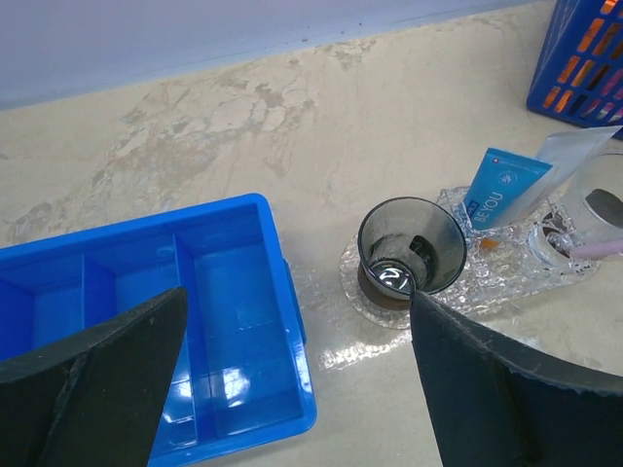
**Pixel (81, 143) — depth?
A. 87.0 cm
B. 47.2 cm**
B. 47.2 cm

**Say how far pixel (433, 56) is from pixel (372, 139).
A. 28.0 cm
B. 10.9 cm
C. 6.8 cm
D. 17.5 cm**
D. 17.5 cm

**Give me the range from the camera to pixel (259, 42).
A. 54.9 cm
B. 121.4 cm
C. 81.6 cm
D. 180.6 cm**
A. 54.9 cm

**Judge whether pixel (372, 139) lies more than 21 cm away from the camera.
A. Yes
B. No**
A. Yes

